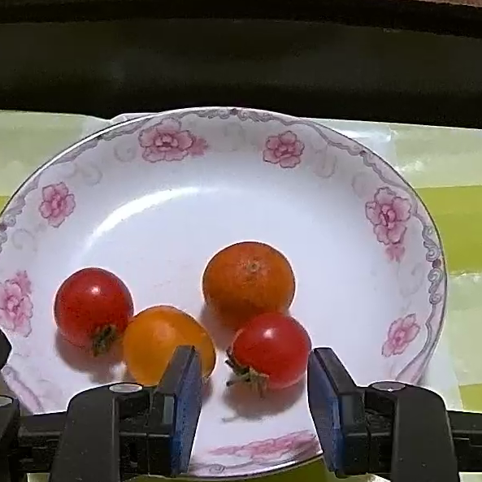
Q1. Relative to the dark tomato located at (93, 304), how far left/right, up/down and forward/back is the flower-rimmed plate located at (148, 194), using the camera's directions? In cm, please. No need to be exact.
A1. right: 1cm, then up: 4cm, then forward: 7cm

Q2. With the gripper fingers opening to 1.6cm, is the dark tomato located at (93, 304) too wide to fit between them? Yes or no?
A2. yes

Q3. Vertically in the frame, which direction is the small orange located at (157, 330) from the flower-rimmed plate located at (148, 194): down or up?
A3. down

